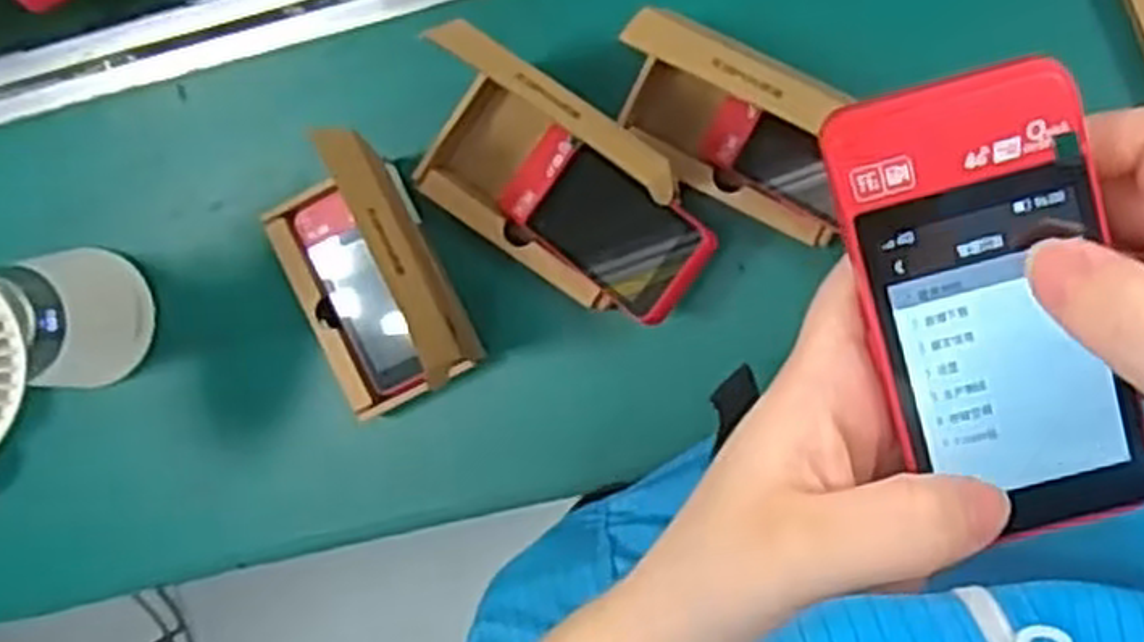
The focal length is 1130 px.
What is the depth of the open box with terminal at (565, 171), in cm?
61.4
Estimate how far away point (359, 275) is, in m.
0.572
